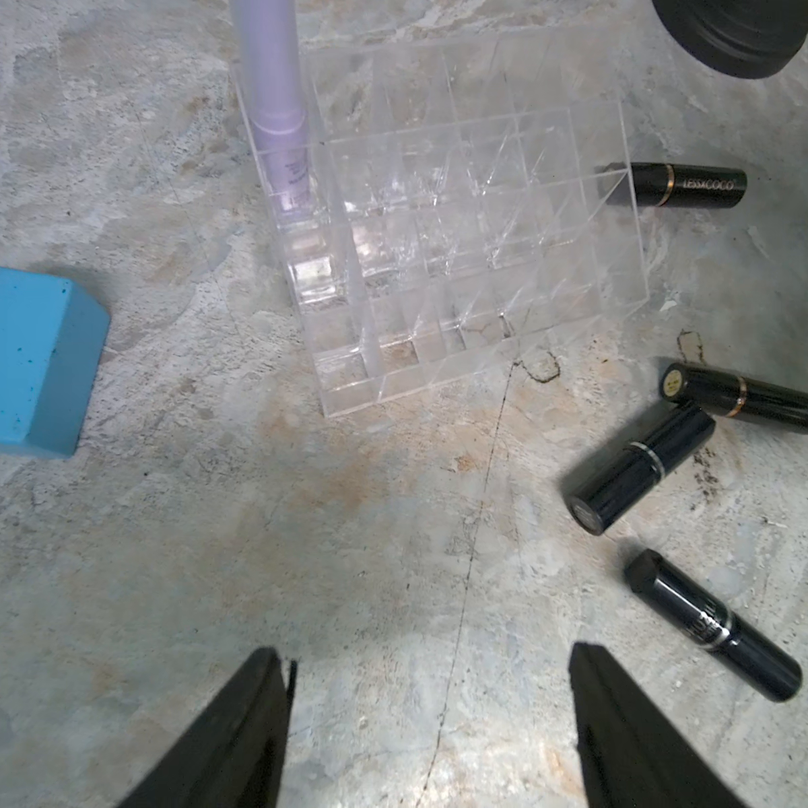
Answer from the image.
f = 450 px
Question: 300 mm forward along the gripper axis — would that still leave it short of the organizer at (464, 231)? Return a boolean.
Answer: false

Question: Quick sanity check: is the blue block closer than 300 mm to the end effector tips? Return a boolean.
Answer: true

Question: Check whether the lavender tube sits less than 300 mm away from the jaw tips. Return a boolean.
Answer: true

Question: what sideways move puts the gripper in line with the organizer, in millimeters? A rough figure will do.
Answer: right 18 mm

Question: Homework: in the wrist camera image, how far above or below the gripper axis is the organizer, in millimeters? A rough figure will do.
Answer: up 61 mm

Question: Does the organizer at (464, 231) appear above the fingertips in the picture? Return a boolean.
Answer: true

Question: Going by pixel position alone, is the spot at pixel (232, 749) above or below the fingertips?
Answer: below

